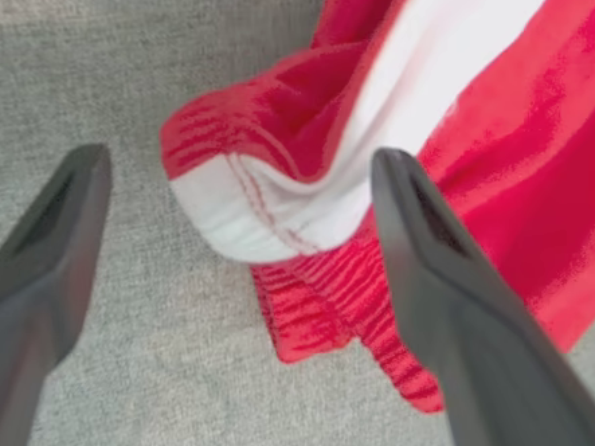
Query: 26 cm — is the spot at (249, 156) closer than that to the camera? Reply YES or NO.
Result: YES
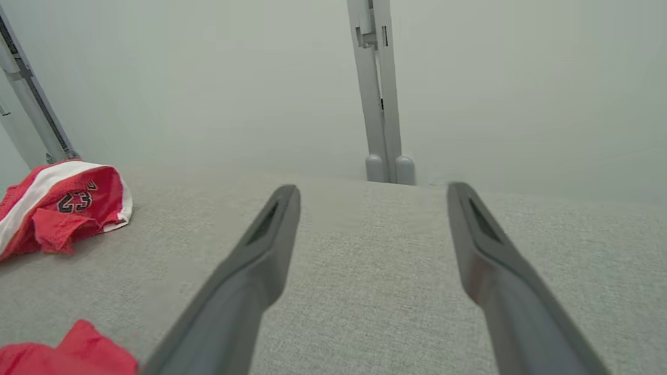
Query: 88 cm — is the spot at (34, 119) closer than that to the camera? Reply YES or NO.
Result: NO
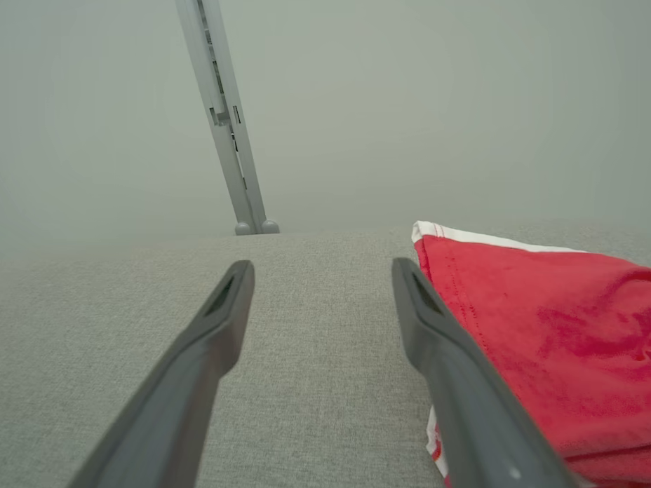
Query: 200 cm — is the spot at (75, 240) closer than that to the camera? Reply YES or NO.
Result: YES
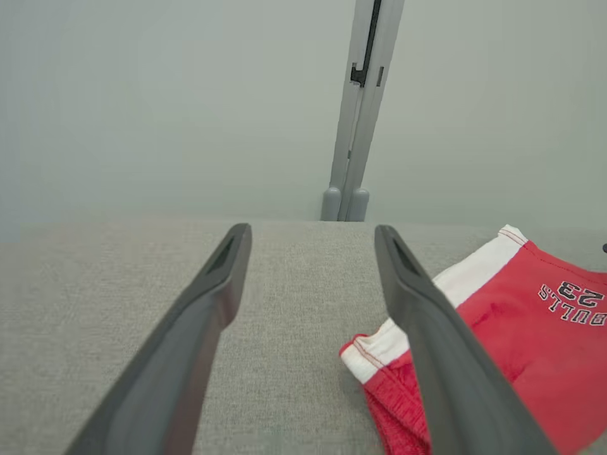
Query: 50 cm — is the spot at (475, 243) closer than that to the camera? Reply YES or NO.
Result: YES
